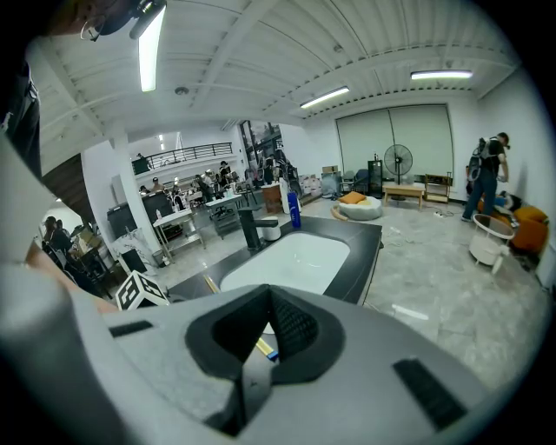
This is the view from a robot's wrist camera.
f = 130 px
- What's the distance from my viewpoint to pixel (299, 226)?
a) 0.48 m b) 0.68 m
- b)
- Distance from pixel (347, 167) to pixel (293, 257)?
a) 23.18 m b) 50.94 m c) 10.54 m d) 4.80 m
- d)
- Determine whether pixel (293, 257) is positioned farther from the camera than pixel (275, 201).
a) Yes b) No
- b)
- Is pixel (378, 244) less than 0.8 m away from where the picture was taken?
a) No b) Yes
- b)
